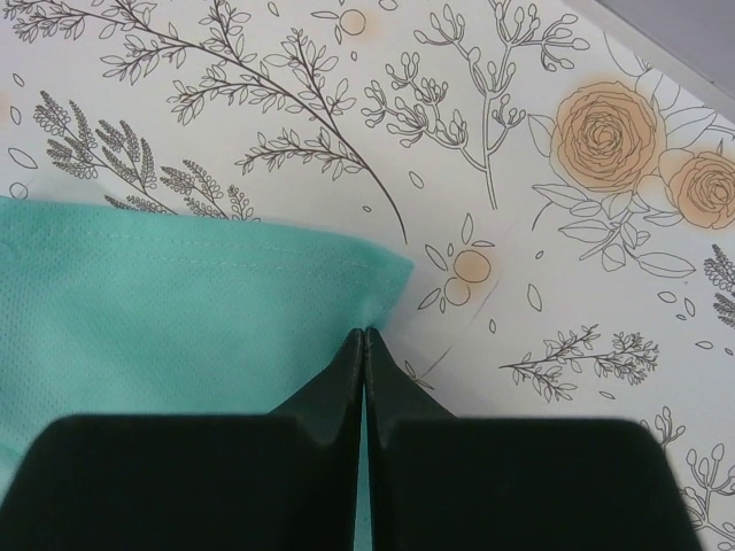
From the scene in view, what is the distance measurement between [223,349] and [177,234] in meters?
0.042

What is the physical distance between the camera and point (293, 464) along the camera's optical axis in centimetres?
3.8

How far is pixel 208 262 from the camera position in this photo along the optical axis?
15.2 cm

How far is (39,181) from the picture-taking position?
15.4 cm

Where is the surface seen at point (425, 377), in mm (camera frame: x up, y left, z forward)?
(-33, -20, 156)

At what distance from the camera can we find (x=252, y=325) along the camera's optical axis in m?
0.151

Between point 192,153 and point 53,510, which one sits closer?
point 53,510

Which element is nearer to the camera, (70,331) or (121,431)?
(121,431)

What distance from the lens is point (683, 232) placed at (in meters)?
0.157

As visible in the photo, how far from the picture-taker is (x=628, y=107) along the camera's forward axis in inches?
6.16

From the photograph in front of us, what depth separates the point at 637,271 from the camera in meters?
0.157

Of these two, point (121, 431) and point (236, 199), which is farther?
point (236, 199)

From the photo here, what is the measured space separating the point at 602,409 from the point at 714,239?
7.2 cm

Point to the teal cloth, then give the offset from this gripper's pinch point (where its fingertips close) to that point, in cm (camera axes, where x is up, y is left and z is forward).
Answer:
(171, 299), offset (1.3, 6.4, 0.1)

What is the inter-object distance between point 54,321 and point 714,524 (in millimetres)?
238

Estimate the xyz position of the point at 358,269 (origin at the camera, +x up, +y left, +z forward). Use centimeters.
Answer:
(0.4, 0.3, 15.4)

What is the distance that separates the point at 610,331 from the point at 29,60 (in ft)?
0.727

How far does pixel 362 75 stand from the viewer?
0.155 meters
